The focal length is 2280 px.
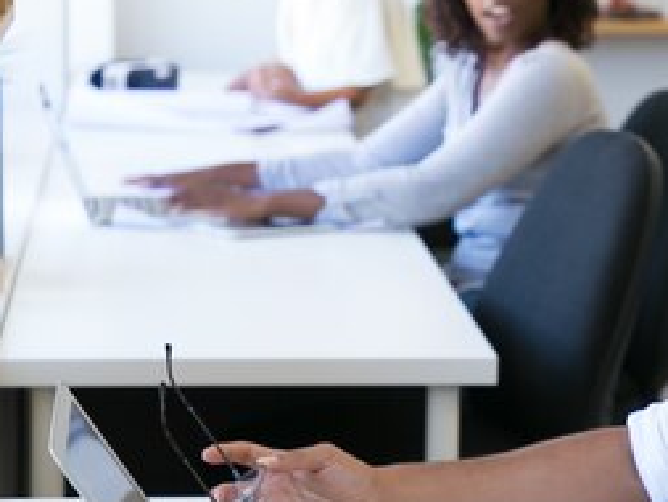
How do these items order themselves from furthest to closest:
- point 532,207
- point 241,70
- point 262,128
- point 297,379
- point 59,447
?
point 241,70
point 262,128
point 532,207
point 297,379
point 59,447

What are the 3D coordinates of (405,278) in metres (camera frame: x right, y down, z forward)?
(0.09, 0.04, 3.00)

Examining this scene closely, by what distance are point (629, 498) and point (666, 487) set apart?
0.03 m

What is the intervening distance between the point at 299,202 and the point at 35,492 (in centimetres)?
107

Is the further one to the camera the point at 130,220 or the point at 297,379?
the point at 130,220

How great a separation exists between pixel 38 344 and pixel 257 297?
16.5 inches

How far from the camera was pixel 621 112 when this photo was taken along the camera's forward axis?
19.7ft

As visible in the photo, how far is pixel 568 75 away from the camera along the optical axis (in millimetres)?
3491

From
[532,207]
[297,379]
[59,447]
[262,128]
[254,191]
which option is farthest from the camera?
[262,128]

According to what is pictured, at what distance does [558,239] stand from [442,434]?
413 millimetres

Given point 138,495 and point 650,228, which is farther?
point 650,228

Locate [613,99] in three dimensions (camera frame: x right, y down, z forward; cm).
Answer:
(74, -40, 602)

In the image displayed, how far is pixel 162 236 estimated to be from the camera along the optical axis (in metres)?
3.29

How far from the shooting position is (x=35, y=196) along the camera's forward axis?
11.8ft

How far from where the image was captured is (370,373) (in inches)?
97.4

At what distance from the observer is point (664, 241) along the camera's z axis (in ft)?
10.8

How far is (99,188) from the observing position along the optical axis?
145 inches

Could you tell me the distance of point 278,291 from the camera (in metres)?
2.88

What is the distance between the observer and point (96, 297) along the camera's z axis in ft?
9.18

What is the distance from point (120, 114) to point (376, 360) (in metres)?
2.16

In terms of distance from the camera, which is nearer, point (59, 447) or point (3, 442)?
point (59, 447)

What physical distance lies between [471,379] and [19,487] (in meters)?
0.52

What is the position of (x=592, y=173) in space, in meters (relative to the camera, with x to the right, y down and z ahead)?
(0.32, -0.10, 2.80)
